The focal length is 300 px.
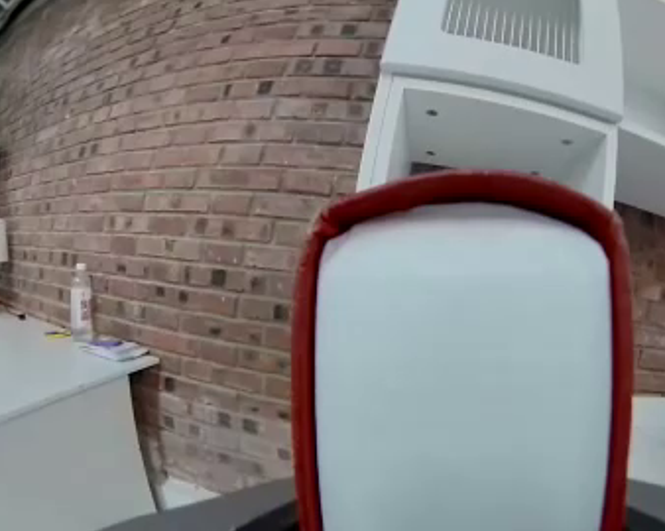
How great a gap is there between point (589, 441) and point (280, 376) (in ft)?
2.372

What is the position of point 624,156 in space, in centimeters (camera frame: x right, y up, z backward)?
(39.8, 18.9, -29.1)

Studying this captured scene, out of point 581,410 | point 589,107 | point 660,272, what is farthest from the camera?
point 660,272

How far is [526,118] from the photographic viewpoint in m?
0.304

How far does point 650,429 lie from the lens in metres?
0.328

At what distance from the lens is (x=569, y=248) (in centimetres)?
4.0

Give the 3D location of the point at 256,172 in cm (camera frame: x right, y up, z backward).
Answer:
(-18.3, 21.9, -74.3)

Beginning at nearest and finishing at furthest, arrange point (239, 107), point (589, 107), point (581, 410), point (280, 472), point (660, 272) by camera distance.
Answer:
1. point (581, 410)
2. point (589, 107)
3. point (660, 272)
4. point (280, 472)
5. point (239, 107)

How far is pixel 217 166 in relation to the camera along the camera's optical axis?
780mm

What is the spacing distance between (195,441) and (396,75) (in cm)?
94.5

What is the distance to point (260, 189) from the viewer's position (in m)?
0.736

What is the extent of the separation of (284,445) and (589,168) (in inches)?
33.14

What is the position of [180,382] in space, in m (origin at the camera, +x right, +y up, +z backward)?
(-0.428, -0.292, -0.791)

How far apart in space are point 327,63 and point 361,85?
0.374ft

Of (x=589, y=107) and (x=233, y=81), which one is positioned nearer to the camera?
(x=589, y=107)

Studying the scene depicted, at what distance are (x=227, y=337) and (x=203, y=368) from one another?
0.386ft

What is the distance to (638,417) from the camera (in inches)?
13.91

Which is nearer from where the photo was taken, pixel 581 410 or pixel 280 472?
pixel 581 410

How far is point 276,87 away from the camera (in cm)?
74.8

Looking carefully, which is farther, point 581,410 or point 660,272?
point 660,272

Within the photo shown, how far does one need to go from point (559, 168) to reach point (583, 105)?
151mm

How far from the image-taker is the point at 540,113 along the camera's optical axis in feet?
0.925

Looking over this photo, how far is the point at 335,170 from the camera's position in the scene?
68.2 centimetres
